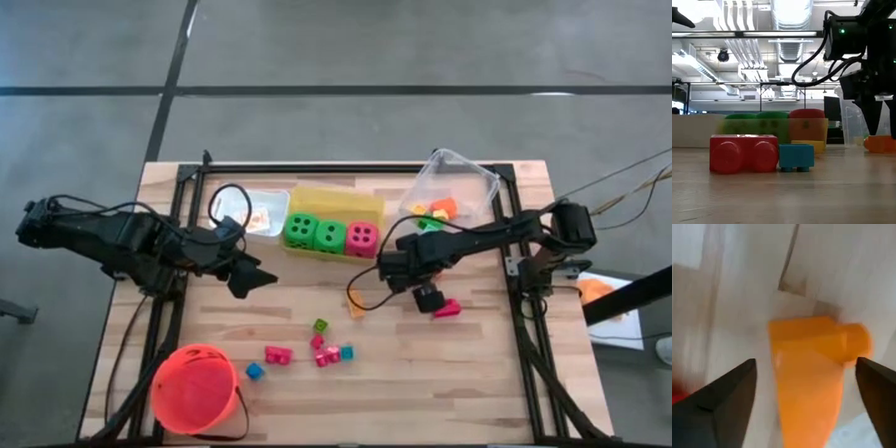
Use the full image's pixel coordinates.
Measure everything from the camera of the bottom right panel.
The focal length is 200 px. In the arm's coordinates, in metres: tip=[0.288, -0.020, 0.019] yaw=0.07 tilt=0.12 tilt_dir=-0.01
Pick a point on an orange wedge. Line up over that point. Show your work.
Orange wedge: at (813, 373)
Where the gripper would land: (810, 369)
Offset right in the image ≈ 0.000 m
Offset up in the image ≈ 0.001 m
Image right, in the arm's axes = (cos(yaw), sin(yaw)) = (cos(0.07), sin(0.07)) = (0.998, 0.070)
Image up, in the arm's axes = (-sin(yaw), cos(yaw)) = (-0.070, 0.998)
Move = offset right × image right + offset up × image up = 0.000 × (0.998, 0.070) + 0.001 × (-0.070, 0.998) = (0.000, 0.001) m
Goal = tip + move = (0.288, -0.020) + (0.000, 0.001) = (0.288, -0.019) m
Length of the move = √(0.000² + 0.001²) = 0.001 m
Lined up already (within 0.02 m)? 0.001 < 0.02, so yes
